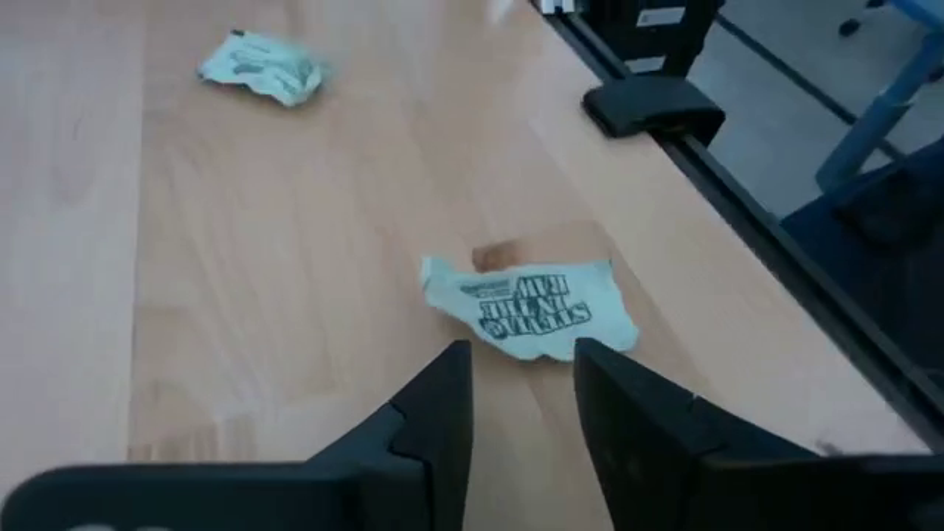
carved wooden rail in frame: No
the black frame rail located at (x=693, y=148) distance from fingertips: 11.9cm
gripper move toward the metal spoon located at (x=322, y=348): No metal spoon in this image
